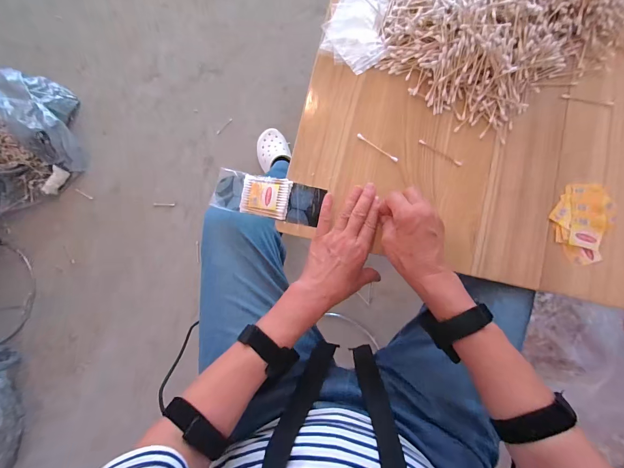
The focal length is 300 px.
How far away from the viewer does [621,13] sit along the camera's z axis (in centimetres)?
43.2

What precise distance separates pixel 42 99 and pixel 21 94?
49mm

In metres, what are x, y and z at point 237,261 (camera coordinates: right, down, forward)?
(-0.117, 0.043, 0.469)

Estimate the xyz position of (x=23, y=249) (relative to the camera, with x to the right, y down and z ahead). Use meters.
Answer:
(-0.961, 0.052, 0.996)

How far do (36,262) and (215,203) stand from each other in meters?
0.882

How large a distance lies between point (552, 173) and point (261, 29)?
0.973 meters

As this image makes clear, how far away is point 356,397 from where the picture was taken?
374mm

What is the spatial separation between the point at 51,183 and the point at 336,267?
1.109 metres

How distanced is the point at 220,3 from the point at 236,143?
1.643 ft

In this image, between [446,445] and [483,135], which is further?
[483,135]

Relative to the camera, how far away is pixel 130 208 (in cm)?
102.9

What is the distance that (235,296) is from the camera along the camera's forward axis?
448 mm

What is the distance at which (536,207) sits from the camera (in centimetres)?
42.9

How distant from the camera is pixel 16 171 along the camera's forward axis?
1009 mm

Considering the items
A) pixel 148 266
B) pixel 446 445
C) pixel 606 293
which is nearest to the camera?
pixel 446 445

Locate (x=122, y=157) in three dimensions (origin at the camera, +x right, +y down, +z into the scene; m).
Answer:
(-0.649, -0.261, 1.024)

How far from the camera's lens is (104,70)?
1059 millimetres

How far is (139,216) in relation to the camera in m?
1.030

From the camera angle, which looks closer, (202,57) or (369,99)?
(369,99)

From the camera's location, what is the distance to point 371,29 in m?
0.472

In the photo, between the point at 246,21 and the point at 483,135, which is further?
the point at 246,21

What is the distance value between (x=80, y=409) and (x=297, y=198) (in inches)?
44.25

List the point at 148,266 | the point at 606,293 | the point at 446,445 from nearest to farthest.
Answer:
the point at 446,445, the point at 606,293, the point at 148,266
